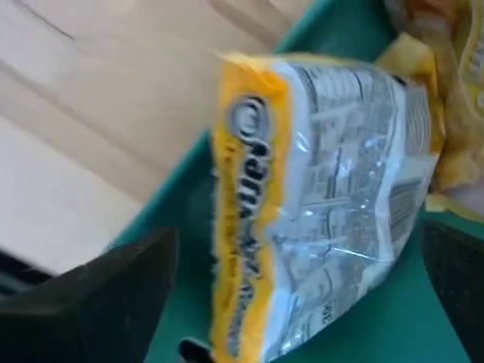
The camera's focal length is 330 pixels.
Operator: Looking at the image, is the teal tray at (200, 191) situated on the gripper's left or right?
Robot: left
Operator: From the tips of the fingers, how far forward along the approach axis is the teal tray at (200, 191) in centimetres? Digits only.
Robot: 7
